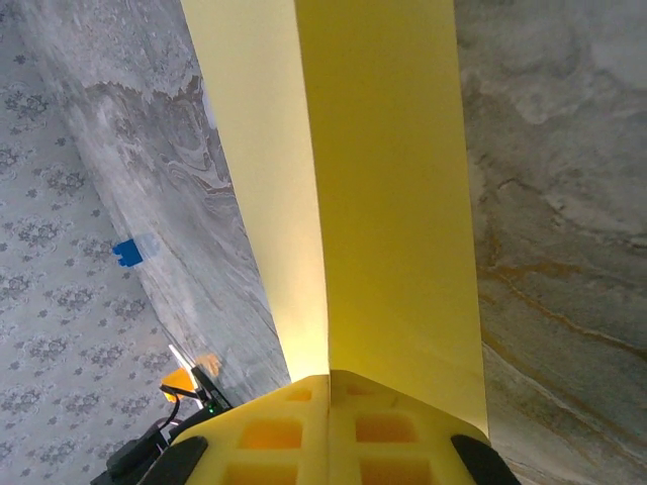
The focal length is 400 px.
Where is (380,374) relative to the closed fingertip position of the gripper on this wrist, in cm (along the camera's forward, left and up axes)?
(0.8, -1.3, 0.2)

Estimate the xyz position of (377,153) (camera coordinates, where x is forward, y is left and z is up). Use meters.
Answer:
(0.078, -0.010, 0.018)

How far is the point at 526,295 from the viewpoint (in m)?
0.07

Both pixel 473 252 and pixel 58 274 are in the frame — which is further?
pixel 58 274

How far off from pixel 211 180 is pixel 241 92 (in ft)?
0.22

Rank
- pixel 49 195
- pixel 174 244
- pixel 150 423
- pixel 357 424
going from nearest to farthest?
pixel 357 424 < pixel 174 244 < pixel 49 195 < pixel 150 423

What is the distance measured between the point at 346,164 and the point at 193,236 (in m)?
0.19

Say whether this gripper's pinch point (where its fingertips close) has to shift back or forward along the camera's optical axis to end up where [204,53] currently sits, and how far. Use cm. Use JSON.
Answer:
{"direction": "forward", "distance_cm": 3.5}

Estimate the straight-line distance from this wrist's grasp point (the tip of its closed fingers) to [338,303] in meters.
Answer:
0.02

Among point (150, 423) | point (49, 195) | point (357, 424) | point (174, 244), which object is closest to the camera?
point (357, 424)

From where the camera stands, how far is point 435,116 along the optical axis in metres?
0.07

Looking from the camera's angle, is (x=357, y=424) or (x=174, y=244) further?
(x=174, y=244)

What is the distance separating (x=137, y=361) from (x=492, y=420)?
0.74 m

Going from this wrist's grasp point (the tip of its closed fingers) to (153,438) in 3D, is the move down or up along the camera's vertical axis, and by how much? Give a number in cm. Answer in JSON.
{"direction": "down", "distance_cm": 16.9}

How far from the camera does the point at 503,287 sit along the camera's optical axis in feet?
0.25

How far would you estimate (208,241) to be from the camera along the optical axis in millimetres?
226

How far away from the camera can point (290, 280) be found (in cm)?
14.7

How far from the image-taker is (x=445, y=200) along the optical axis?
76mm

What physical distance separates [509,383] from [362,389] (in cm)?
3.3

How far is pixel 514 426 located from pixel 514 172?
2.42 inches

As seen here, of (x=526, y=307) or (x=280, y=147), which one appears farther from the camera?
(x=280, y=147)

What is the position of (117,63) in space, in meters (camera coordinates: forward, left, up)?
(0.216, 0.114, 0.099)

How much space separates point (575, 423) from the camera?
76 mm

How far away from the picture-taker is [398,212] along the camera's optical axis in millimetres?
82

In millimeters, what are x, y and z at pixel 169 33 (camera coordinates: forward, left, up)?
(147, 58, 79)

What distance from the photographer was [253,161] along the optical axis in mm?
132

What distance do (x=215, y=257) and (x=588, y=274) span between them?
19.7cm
